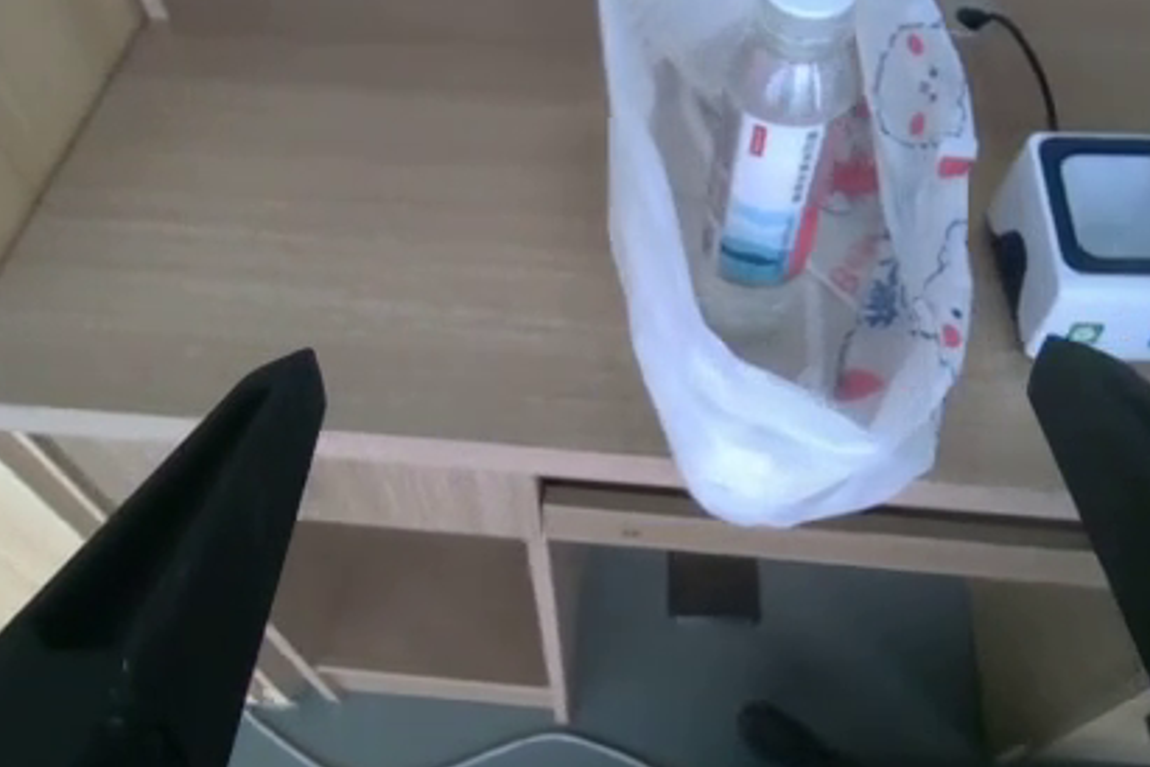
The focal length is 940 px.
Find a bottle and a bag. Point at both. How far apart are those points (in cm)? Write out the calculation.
Bottle: at (796, 85), depth ≈ 37.1 cm
Bag: at (801, 449), depth ≈ 39.4 cm
Offset across the image ≈ 14.6 cm
Depth offset = 39.4 − 37.1 = 2.3 cm
Distance = √(offset across the image² + depth offset²) = √(14.6² + 2.3²) = 14.8 cm
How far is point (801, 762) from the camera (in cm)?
104.1
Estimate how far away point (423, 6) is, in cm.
66.5
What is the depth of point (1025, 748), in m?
0.960
